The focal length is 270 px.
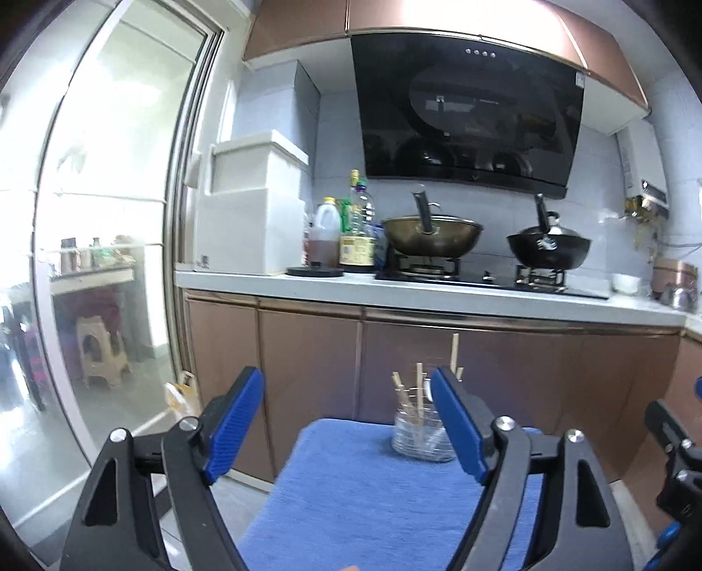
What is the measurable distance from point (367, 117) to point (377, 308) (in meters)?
0.714

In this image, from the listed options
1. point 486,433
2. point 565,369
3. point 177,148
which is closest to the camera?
point 486,433

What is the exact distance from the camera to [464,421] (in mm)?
76

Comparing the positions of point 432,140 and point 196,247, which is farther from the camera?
point 432,140

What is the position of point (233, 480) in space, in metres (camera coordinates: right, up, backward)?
(-0.449, -0.724, -0.805)

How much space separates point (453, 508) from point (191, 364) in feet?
2.599

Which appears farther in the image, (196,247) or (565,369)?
(196,247)

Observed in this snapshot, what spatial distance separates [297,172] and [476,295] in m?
0.599

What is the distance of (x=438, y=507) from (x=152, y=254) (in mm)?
1097

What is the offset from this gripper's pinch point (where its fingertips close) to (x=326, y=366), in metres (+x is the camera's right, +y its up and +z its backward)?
(-0.049, -0.129, -0.481)

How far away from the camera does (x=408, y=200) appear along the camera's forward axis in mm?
1040

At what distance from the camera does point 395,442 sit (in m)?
0.496

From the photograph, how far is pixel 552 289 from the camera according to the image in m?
0.618

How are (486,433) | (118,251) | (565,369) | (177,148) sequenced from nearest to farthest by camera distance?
(486,433)
(565,369)
(118,251)
(177,148)

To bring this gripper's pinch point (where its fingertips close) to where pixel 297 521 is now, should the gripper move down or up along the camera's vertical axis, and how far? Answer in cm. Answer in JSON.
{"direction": "down", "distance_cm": 32.3}

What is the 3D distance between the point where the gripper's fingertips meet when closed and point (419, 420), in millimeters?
411

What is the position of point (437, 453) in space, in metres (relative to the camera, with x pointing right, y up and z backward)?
(0.179, -0.315, -0.452)

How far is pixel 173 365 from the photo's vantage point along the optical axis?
881mm

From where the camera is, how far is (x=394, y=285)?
543 mm

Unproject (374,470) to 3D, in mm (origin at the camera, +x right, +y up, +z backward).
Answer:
(53, -339, -444)

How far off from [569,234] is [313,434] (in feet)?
2.815

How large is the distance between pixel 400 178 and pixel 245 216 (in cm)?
68.3

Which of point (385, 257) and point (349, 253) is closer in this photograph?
point (349, 253)

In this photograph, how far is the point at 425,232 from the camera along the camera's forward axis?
0.657 m

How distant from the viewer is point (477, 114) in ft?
2.125

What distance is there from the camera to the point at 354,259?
0.775m

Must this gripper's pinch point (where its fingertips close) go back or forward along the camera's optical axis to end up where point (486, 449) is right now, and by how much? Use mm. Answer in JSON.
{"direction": "back", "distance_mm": 68}
